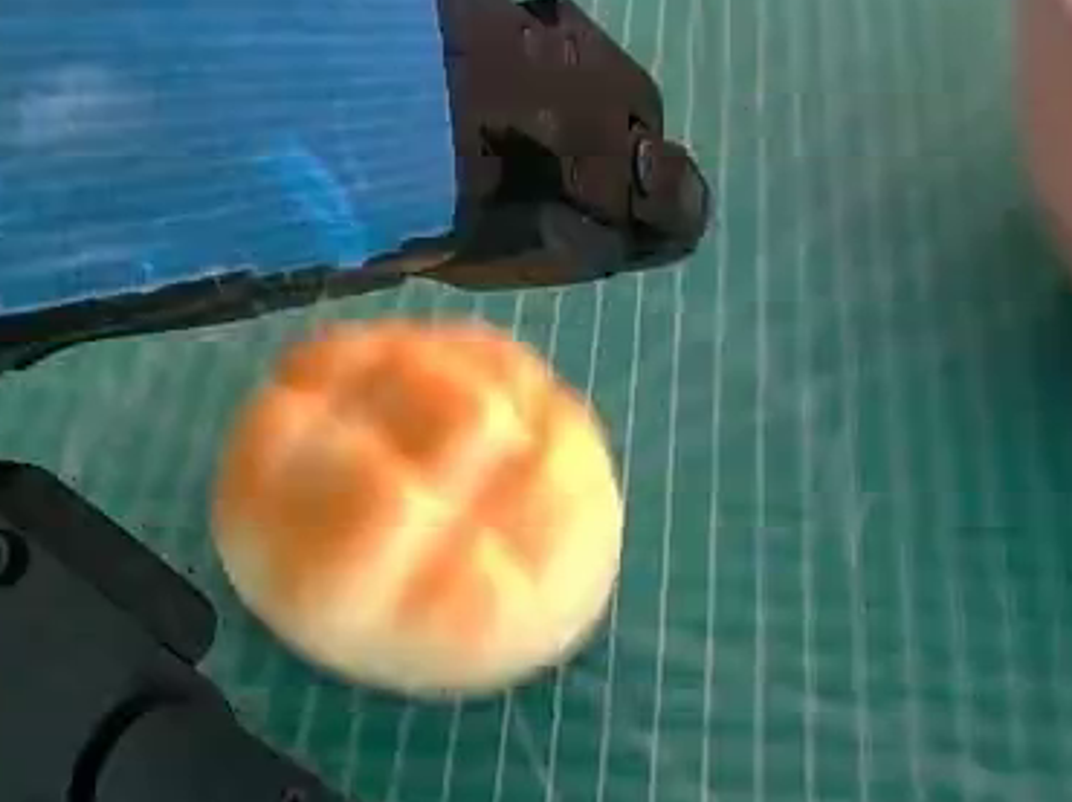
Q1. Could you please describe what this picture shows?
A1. A round, golden-brown bun sits on a green surface with pale lines, between dark gripper parts, one of which has a blue panel.

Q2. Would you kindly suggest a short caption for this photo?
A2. A bun between the jaws of a gripper.

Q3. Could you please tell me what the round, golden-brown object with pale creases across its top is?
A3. It looks like a bun or bread roll.

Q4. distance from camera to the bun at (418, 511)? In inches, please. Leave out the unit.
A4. 7.4

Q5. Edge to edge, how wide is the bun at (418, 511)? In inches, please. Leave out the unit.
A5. 2.9

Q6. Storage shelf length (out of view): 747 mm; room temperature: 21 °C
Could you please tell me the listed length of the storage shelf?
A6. The storage shelf is listed as 747 mm long.

